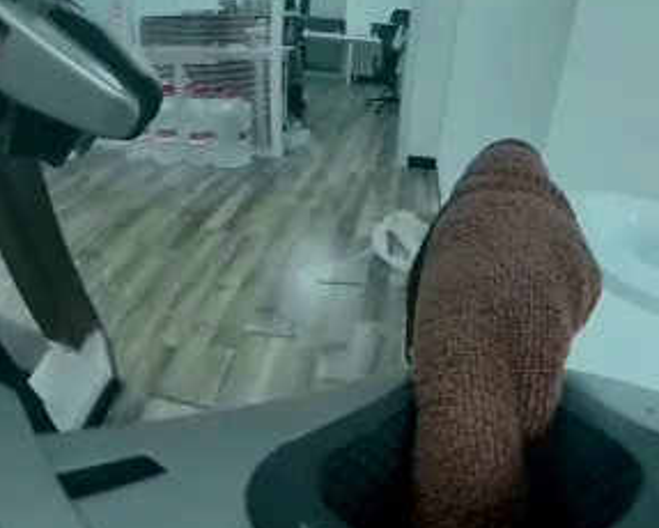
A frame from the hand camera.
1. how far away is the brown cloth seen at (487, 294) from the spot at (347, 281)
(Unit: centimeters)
Roughly 142.8 centimeters in a straight line.
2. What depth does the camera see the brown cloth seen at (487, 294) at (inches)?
The camera is 2.9 inches from the brown cloth seen at (487, 294).
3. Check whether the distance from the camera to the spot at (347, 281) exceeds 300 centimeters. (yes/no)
No.
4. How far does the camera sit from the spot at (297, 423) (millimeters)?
79 millimeters.
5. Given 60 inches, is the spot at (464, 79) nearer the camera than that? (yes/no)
Yes.
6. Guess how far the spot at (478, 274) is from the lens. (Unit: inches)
3.0 inches, roughly.
